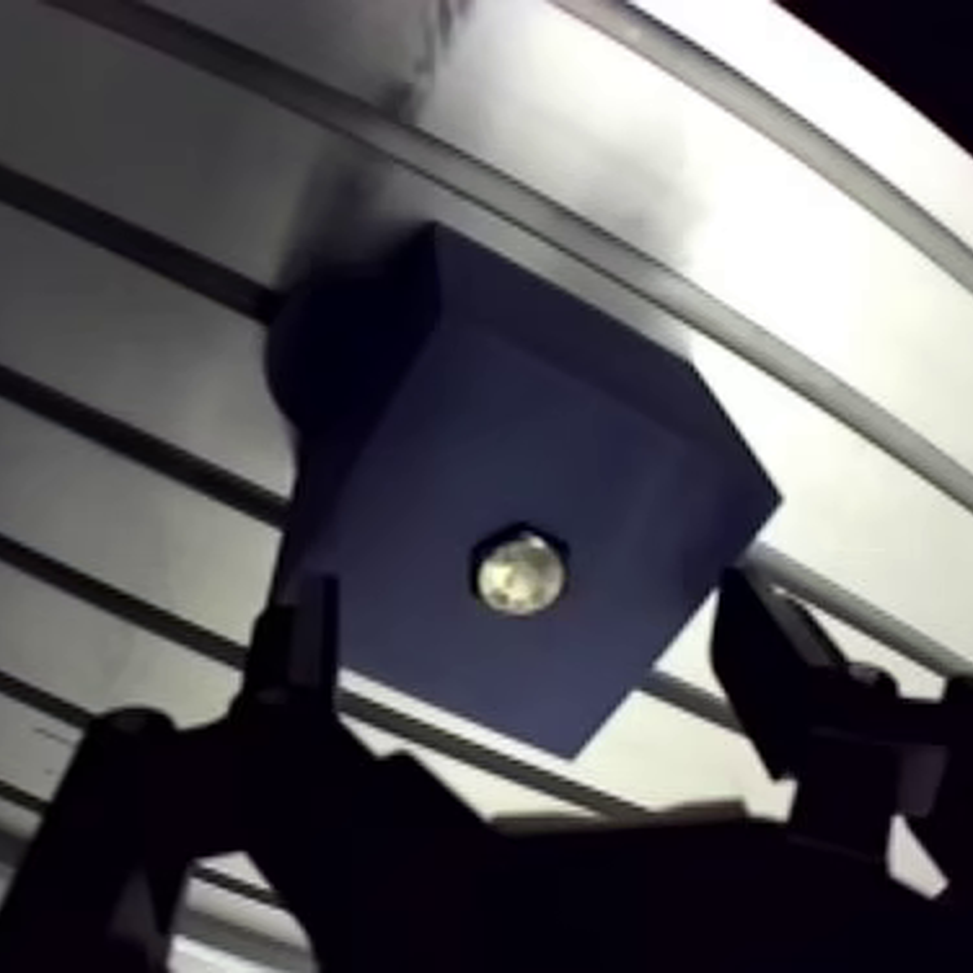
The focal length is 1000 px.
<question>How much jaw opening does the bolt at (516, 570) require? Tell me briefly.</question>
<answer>Around 1.8 cm across.</answer>
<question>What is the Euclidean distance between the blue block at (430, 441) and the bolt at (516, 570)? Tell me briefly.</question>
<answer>Best guess: 3.0 cm.</answer>
